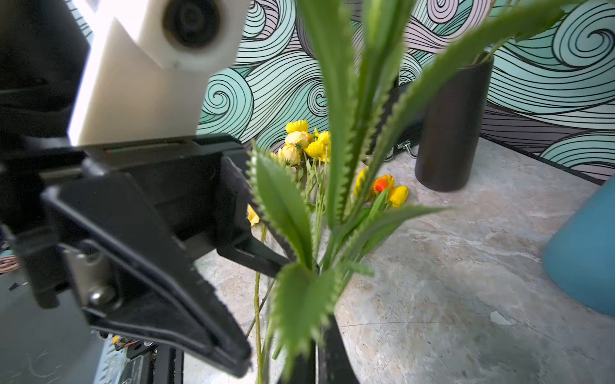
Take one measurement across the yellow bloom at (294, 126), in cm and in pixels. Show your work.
True size ≈ 5.9 cm
Edges: (285, 127), (308, 125)
Apparent size = √((308 - 285)² + (127 - 125)²) = 23 px
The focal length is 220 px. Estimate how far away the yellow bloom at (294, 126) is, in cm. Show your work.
Distance from the camera = focal length · true size / apparent size = 220 · 5.9 / 23 = 56.4 cm
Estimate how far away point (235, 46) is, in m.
0.085
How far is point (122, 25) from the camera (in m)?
0.069
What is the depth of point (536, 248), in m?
0.324
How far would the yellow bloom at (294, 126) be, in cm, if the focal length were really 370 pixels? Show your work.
Distance from the camera = focal length · true size / apparent size = 370 · 5.9 / 23 = 94.9 cm
